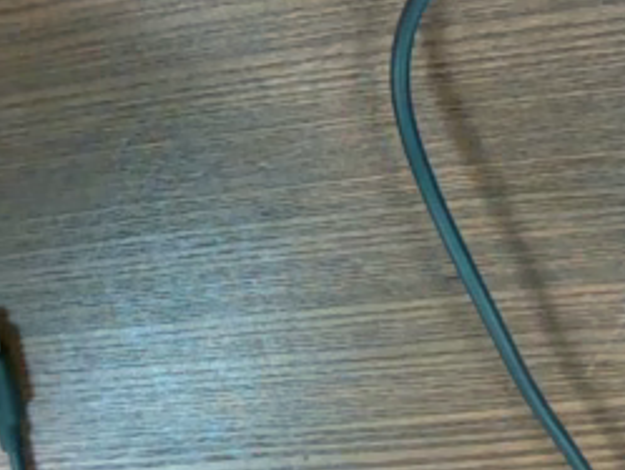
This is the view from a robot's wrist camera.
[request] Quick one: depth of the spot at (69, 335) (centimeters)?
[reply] approximately 21.5 centimeters
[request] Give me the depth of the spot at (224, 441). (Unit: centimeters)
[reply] approximately 22.6 centimeters
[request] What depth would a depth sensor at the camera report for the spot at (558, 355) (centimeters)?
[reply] approximately 19.6 centimeters
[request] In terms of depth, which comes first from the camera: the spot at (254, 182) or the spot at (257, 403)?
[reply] the spot at (254, 182)
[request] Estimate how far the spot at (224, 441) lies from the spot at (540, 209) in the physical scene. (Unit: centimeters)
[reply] approximately 10.7 centimeters
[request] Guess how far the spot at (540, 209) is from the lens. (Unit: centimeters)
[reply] approximately 17.9 centimeters
